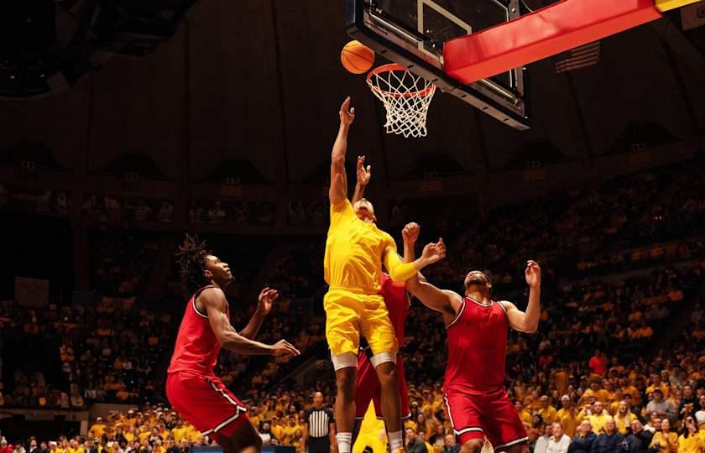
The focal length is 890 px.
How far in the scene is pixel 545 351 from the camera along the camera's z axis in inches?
781

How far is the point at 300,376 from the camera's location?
24.6m

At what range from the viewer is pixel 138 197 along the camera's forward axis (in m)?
29.5

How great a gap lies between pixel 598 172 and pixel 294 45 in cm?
1004

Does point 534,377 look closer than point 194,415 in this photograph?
No

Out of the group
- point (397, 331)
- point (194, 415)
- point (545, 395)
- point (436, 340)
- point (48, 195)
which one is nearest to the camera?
point (194, 415)

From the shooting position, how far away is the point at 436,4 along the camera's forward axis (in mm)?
9117

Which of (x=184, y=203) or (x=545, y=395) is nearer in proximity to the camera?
(x=545, y=395)

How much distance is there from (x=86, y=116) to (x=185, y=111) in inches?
123

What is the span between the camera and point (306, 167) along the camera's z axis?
29.6 meters

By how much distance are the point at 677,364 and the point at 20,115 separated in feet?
70.8

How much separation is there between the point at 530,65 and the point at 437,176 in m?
5.07

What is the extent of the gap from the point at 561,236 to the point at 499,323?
1932cm

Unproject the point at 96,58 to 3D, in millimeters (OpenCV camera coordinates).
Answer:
(-6259, -4108, 21641)

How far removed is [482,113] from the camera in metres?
27.5

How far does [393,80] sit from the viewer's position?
17.2 meters

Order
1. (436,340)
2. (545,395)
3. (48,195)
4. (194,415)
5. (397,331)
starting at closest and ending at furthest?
(194,415) < (397,331) < (545,395) < (436,340) < (48,195)

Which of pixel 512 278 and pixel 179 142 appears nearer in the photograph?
pixel 512 278

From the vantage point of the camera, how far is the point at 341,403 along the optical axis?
6.71 m

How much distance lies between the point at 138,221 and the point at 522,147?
12.9m

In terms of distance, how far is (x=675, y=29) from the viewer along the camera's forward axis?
23.1 m

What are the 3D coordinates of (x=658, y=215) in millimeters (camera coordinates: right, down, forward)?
(8185, -303, 23719)

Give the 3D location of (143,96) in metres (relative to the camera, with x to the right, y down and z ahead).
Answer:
(-6.63, -4.15, 28.19)
